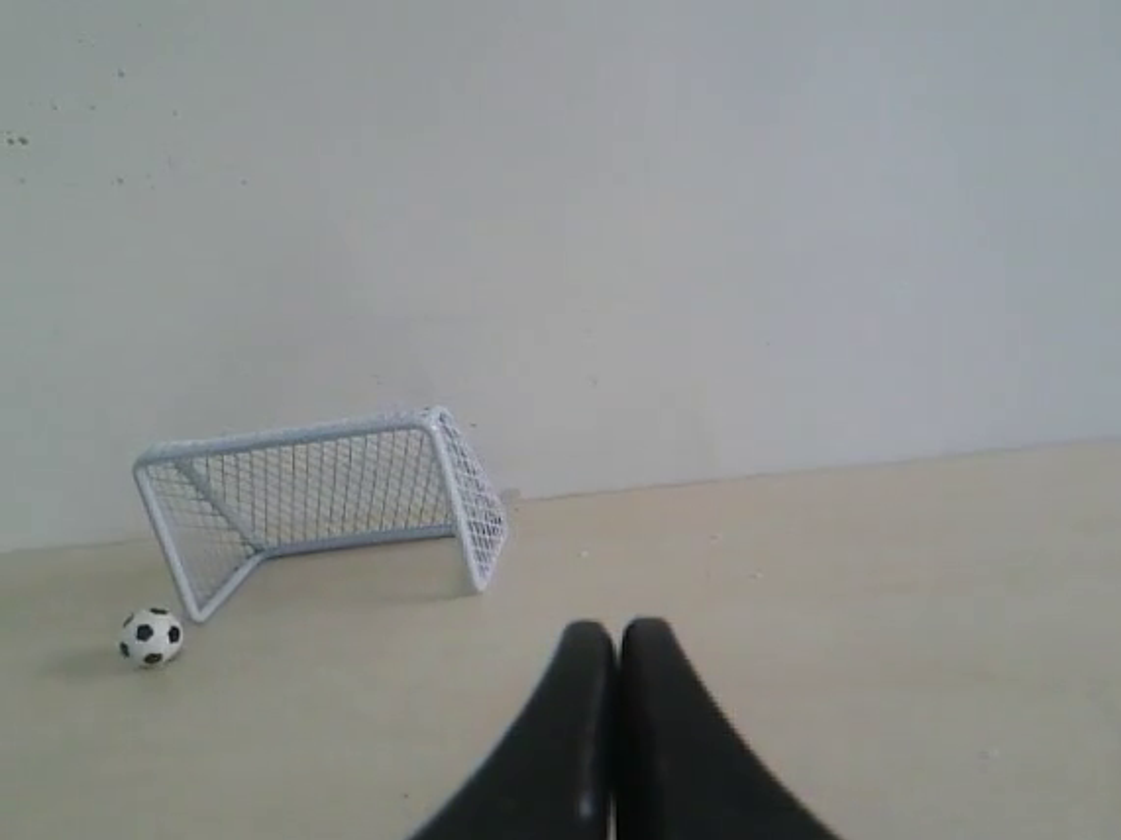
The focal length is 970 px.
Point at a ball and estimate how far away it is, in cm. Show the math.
Pixel: (150, 642)
Edge pixels: (151, 609), (151, 666)
Size in the image = 666 − 609 = 57 px
Actual size ≈ 3.6 cm
Distance from the camera = focal length × actual size / size in the image = 970 × 3.6 / 57 = 61.3 cm
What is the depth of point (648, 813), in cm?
7.7
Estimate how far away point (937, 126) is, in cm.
58.6
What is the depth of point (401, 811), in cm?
44.9
